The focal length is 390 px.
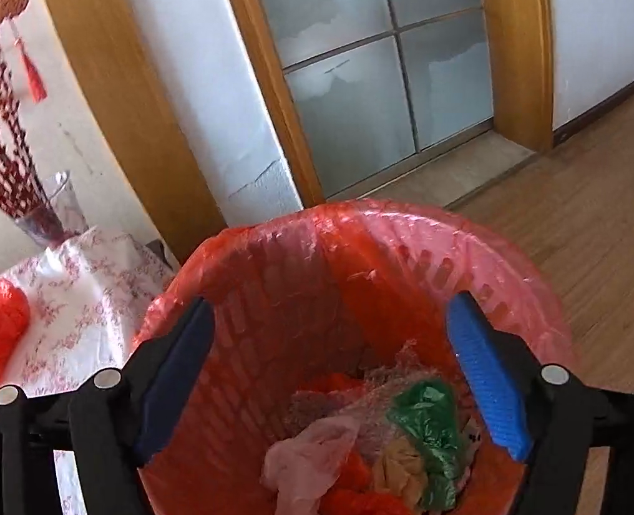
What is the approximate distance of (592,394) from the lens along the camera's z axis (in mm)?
69

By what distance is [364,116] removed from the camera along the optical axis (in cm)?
127.4

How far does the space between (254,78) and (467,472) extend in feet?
2.65

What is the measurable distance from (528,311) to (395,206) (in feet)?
0.42

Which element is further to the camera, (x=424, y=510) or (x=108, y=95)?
(x=108, y=95)

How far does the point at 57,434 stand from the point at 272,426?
1.057ft

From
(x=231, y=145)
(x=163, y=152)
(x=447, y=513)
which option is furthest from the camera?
(x=231, y=145)

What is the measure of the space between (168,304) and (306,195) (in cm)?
74.4

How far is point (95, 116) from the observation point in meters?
0.67

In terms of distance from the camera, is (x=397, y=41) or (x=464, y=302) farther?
(x=397, y=41)

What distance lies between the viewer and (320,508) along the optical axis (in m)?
0.28

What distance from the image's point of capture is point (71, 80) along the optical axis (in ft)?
2.02

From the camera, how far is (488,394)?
8.2cm

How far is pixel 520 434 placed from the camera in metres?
0.06

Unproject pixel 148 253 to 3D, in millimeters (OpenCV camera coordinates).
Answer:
(-194, 1, 416)

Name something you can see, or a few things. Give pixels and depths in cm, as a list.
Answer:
- tan scrap [399, 475]: 29.9 cm
- pale pink-white plastic bag [307, 468]: 28.0 cm
- red slatted plastic waste basket [271, 294]: 32.7 cm
- green plastic bag [426, 422]: 31.8 cm
- orange-red plastic wad [364, 510]: 27.0 cm

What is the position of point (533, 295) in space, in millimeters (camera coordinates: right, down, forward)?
(124, 26, 197)

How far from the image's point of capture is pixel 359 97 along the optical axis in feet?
4.01
